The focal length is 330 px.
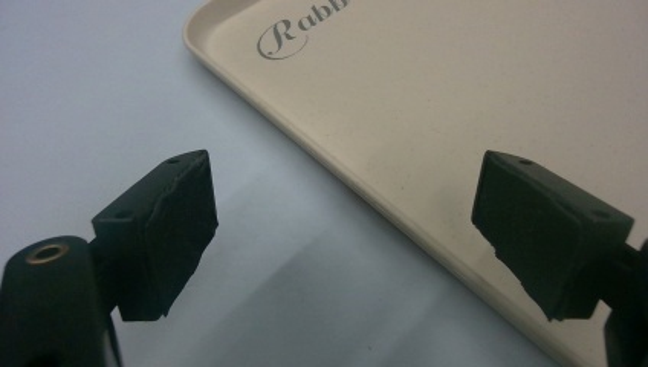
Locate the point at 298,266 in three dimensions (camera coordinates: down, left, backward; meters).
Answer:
(0.030, 0.009, -0.122)

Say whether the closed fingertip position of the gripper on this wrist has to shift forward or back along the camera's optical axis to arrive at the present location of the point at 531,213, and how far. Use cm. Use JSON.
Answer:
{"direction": "back", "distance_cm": 3.0}

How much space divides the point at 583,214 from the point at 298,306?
8.6cm

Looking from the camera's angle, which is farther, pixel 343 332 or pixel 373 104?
pixel 373 104

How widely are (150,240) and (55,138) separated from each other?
152 millimetres

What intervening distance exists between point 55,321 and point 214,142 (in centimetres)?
11.7

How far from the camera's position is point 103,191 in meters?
0.150

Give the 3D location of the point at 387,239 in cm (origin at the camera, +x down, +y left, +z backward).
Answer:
(2.1, -2.4, -12.4)

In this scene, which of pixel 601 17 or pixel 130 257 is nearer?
pixel 130 257

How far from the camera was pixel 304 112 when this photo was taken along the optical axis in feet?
0.522

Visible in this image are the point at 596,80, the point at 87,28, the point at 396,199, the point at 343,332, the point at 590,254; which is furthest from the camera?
the point at 87,28

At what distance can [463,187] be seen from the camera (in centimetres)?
12.9

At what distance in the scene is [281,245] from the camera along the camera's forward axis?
127mm

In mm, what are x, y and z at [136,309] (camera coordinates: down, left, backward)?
(27, 40, -70)

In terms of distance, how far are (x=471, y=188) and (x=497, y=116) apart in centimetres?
4.0

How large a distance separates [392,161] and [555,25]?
12.4 cm

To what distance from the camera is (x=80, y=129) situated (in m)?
0.174

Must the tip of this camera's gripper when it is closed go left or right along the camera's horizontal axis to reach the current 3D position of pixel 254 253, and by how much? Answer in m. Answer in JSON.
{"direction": "left", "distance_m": 0.031}

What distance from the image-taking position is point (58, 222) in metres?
0.143

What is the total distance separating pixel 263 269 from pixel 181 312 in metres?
0.032

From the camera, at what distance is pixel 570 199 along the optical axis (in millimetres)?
71

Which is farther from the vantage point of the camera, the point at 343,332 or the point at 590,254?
the point at 343,332

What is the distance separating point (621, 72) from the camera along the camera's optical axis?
15.1cm

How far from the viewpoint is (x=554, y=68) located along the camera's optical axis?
15.7 centimetres

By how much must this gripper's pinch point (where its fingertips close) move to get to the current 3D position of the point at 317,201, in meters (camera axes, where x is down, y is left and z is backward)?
(0.012, 0.008, -0.029)

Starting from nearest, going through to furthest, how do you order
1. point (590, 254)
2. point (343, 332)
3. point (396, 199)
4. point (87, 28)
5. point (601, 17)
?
point (590, 254), point (343, 332), point (396, 199), point (601, 17), point (87, 28)

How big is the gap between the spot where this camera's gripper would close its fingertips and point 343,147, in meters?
0.039
